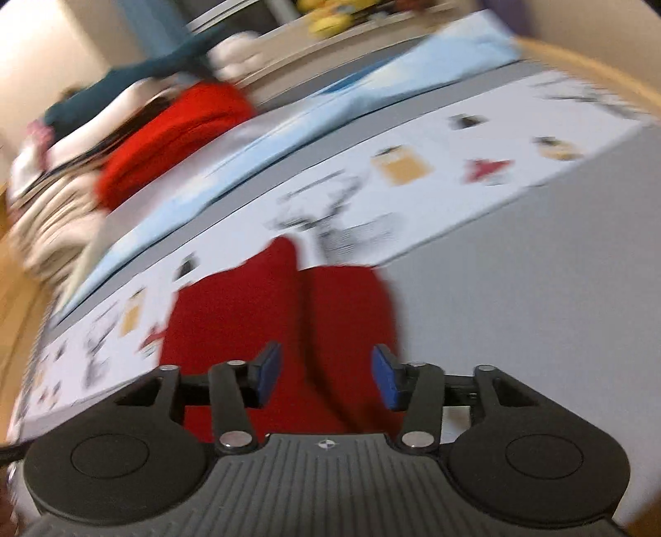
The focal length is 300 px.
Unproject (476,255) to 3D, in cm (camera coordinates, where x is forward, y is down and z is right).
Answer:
(30.7, -2.4, 16.2)

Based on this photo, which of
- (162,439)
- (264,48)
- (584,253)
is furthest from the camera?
(264,48)

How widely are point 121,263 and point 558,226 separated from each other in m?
0.99

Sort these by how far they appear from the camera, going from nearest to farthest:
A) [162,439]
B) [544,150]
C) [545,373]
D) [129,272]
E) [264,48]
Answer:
[162,439] < [545,373] < [544,150] < [129,272] < [264,48]

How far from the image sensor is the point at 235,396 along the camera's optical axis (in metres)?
0.07

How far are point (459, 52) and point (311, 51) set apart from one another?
68.7cm

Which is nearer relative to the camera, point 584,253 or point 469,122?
point 584,253

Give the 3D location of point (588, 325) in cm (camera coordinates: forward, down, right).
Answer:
(20.3, 4.4, 23.5)

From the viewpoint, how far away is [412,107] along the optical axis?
573 millimetres

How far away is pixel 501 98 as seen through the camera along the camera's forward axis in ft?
1.52

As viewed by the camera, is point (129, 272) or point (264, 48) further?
point (264, 48)

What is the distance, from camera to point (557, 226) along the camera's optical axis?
0.27 m

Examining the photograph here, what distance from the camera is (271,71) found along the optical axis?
106.0cm

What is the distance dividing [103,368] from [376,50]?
1422 millimetres

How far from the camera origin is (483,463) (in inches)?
1.83

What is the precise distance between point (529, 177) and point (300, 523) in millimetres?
435

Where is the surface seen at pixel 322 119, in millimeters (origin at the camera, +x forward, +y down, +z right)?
(658, -366, -12)

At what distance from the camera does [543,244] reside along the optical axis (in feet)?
0.89

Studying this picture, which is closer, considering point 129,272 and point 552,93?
point 552,93

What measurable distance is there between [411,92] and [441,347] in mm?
603

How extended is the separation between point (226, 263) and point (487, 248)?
1.330 ft

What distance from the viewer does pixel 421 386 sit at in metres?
0.08

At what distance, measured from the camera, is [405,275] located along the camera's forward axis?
0.34 metres
